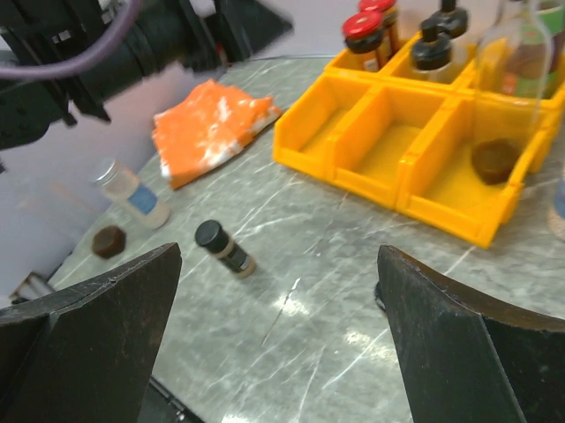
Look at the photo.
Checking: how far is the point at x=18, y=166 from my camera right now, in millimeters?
660 millimeters

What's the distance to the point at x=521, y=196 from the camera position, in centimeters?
44 centimeters

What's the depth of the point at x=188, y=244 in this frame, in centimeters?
61 centimeters

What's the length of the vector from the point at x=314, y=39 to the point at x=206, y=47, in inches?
22 inches

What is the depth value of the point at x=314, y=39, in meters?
0.79 meters

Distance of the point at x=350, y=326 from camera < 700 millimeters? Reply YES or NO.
YES

